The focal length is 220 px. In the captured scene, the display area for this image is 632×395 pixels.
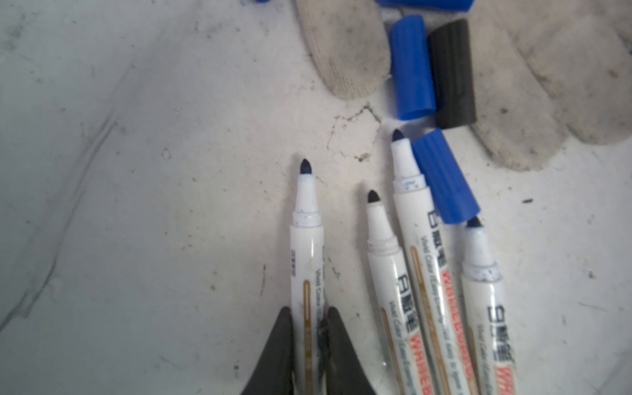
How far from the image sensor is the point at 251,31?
96 millimetres

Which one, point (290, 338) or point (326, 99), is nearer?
point (290, 338)

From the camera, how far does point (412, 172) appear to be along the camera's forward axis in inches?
3.34

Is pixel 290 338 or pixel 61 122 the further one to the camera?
pixel 61 122

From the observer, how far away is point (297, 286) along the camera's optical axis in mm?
83

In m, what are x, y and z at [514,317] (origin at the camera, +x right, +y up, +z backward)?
(0.088, -0.050, -0.096)

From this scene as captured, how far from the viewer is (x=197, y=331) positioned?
0.326 feet

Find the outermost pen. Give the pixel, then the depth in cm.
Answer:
(306, 246), 8.3 cm

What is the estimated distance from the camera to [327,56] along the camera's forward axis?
0.091 meters

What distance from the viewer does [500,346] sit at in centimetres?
8.3

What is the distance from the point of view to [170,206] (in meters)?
0.098

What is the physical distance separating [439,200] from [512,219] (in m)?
0.038

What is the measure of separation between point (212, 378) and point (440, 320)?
3.93 inches

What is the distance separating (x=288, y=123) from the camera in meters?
0.096

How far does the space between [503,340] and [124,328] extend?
157 millimetres

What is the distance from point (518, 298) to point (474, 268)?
0.032 m

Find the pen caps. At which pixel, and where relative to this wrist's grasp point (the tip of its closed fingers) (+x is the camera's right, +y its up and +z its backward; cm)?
(410,68), offset (3.9, 9.5, 1.0)

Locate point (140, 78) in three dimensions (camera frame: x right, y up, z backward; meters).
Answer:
(-0.075, 0.047, -0.098)
